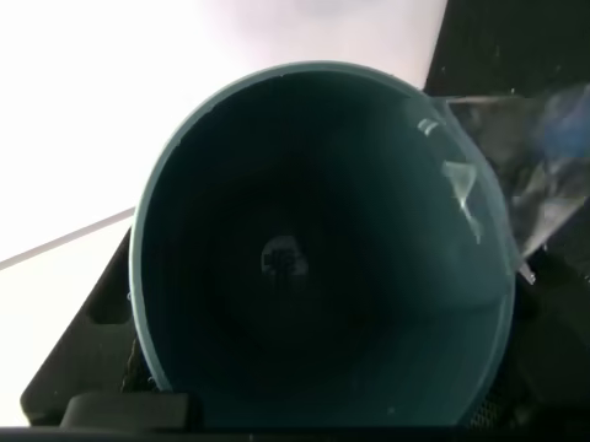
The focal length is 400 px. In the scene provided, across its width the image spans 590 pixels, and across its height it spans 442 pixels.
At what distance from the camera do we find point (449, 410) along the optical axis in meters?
0.079

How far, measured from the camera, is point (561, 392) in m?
0.072

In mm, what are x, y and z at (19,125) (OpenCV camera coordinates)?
(-200, -69, 270)

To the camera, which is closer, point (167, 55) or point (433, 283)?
point (433, 283)

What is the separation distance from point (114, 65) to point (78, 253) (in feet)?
0.487

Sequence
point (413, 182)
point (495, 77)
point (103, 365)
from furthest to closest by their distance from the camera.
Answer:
point (495, 77)
point (413, 182)
point (103, 365)

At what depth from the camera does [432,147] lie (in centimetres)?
8.8

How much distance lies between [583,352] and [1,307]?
0.365 meters

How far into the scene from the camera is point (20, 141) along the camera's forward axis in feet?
0.893

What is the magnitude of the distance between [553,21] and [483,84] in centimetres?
5.2

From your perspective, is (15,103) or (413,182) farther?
(15,103)

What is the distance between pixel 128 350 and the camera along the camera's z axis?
0.073 m

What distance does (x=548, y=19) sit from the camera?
8.59 inches

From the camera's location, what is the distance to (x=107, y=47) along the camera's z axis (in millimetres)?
275

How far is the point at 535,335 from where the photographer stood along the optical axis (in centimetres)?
8.1

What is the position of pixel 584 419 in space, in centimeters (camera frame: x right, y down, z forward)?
(4.8, 3.3, 7.1)

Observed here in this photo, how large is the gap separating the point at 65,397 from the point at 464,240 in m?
0.086
